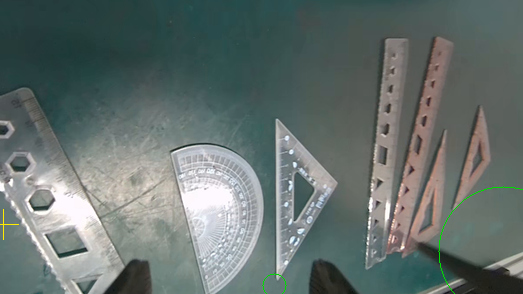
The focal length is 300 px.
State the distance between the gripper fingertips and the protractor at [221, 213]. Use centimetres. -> around 10.6 cm
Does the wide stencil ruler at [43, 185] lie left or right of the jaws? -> left
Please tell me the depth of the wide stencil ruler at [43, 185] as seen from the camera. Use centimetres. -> around 14.7 cm
